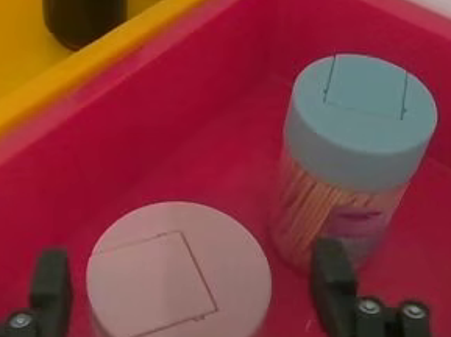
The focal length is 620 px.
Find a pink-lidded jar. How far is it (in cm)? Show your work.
Pixel: (178, 281)
Edge pixels: (90, 299), (269, 291)
Span in pixels = sqrt((269 - 90)**2 + (299 - 291)**2) = 179 px
Physical span ~ 4.6 cm
Depth = focal length * physical span / span in pixels = 620 * 4.6 / 179 = 15.9 cm
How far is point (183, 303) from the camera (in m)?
0.16
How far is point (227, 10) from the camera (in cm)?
27.0
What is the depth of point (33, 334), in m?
0.14
